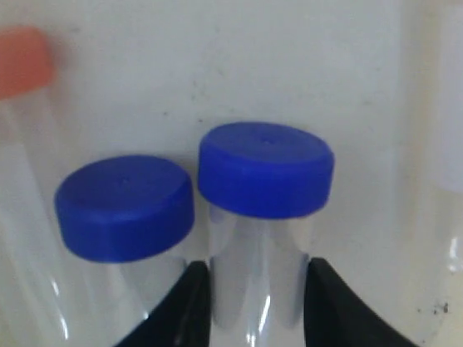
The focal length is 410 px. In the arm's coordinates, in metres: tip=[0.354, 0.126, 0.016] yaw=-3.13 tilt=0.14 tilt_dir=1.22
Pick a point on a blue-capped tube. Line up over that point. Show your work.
Blue-capped tube: pixel (264, 171)
Where the gripper would land: (254, 276)
Error right in the image ≈ 0.002 m
Error up in the image ≈ 0.046 m
Image right, in the arm's axes = (cos(yaw), sin(yaw)) = (cos(-3.13), sin(-3.13)) = (-1.000, -0.012)
Image up, in the arm's axes = (-sin(yaw), cos(yaw)) = (0.012, -1.000)
Move = error right × image right + error up × image up = 0.002 × (-1.000, -0.012) + 0.046 × (0.012, -1.000) = (-0.001, -0.046) m
Goal = tip + move = (0.354, 0.126) + (-0.001, -0.046) = (0.353, 0.080) m
Length of the move = √((-0.001)² + (-0.046)²) = 0.046 m
Lined up already (within 0.02 m)? 0.046 ≥ 0.02, so no
